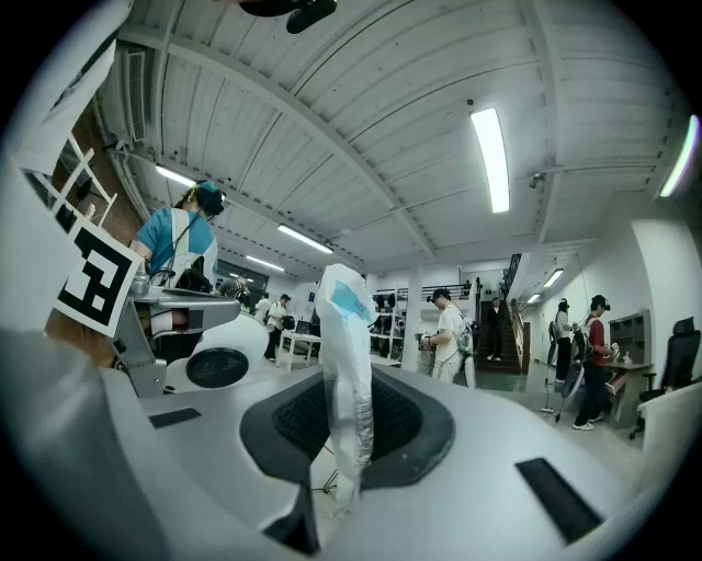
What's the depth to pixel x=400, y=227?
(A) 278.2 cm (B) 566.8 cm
A
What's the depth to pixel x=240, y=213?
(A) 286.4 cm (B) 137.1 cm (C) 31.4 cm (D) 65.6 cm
A
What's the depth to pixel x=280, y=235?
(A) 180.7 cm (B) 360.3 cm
B
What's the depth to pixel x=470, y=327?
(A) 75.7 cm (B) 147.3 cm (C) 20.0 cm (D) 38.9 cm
B
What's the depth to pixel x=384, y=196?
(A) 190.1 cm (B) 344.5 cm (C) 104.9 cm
A
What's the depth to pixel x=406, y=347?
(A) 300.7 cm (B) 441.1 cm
A
